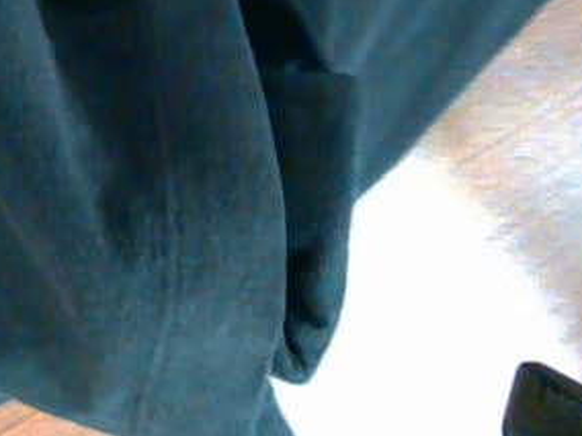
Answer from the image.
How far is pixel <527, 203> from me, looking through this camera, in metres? Around 0.320 m
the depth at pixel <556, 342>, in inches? Around 13.8 in
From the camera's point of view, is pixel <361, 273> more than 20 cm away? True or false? True
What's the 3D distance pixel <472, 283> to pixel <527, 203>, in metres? Around 0.046 m
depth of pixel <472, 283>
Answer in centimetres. Around 31.0 cm
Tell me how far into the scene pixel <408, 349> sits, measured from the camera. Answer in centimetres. Around 29.6 cm
